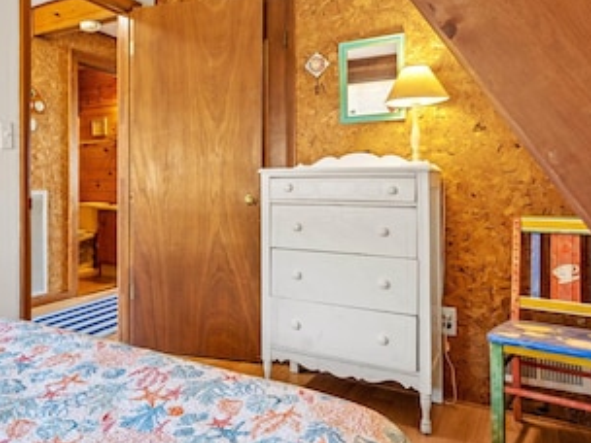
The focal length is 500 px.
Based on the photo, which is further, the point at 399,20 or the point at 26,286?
the point at 399,20

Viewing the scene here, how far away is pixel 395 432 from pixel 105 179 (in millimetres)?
5378

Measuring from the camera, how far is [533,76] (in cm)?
67

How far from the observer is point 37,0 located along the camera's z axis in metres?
3.51

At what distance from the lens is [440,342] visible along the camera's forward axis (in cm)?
259

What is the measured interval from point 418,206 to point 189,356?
1633mm

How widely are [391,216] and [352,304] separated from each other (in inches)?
16.4

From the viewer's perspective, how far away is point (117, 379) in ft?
3.51

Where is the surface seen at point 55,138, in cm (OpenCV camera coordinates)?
(-228, -78, 434)

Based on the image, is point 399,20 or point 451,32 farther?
point 399,20

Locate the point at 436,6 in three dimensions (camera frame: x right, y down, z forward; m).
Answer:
(0.18, -0.29, 0.71)

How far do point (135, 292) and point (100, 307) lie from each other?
4.08 feet

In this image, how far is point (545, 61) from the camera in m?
0.67

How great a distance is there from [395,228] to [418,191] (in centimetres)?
18

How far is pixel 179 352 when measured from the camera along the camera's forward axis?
3.00 m

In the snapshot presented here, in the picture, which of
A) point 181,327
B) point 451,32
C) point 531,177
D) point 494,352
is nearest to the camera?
point 451,32

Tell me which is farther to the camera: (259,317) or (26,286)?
(259,317)

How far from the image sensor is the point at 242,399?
40.4 inches

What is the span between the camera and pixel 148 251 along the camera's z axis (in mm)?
3022

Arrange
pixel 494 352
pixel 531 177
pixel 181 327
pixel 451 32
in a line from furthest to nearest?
pixel 181 327, pixel 531 177, pixel 494 352, pixel 451 32

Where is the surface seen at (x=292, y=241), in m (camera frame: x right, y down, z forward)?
(-0.04, 0.09, 2.40)

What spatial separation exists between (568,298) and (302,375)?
49.5 inches

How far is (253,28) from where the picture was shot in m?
2.80
